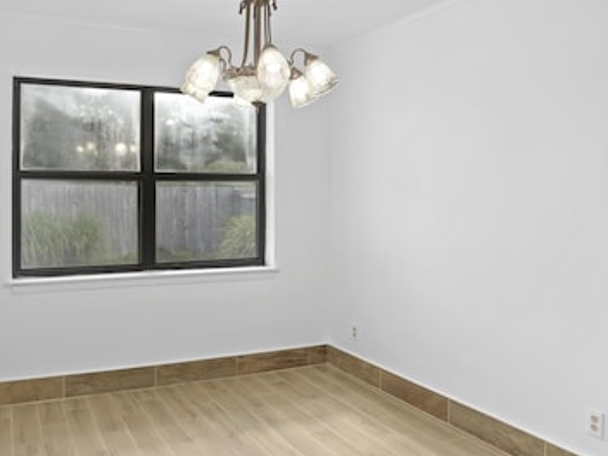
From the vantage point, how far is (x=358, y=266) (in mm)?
4464

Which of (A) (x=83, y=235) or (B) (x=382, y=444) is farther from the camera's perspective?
(A) (x=83, y=235)

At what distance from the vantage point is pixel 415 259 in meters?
3.94

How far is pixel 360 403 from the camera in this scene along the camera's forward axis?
155 inches

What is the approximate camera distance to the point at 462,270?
359cm

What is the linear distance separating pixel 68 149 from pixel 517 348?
9.66 ft

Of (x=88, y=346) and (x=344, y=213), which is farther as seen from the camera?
(x=344, y=213)

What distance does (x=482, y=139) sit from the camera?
11.3ft

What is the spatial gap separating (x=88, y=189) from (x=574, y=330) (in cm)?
294

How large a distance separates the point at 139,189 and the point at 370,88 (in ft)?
5.75

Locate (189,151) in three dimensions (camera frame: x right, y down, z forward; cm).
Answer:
(-84, -56, 431)

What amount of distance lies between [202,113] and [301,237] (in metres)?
1.19

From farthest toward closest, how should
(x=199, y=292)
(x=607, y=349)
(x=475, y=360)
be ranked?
1. (x=199, y=292)
2. (x=475, y=360)
3. (x=607, y=349)

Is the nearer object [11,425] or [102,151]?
[11,425]

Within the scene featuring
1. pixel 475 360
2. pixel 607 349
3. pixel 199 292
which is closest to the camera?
pixel 607 349

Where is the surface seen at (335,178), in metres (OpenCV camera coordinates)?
(0.23, -0.38, 4.68)

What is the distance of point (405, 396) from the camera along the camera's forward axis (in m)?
3.99

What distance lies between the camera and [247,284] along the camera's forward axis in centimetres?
442

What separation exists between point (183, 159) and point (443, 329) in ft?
6.79

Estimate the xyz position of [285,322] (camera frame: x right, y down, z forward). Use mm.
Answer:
(-150, 704, 4584)

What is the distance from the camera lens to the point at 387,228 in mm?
4158

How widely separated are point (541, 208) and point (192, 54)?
2434 millimetres

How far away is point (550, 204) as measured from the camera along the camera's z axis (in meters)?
3.08
